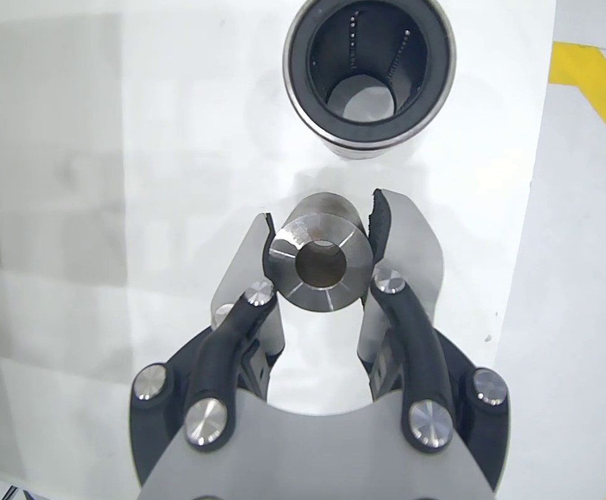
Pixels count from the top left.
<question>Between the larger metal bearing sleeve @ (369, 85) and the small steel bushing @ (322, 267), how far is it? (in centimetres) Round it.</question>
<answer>10 centimetres</answer>
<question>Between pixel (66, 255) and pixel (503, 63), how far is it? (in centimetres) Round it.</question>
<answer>28 centimetres</answer>
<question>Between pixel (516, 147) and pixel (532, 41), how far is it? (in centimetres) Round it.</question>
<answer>5 centimetres</answer>
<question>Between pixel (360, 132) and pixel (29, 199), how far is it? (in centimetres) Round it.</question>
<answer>22 centimetres</answer>
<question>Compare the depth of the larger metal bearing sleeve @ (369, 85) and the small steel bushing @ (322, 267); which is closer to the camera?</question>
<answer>the small steel bushing</answer>
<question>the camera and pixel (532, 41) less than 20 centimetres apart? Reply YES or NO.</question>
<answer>YES</answer>
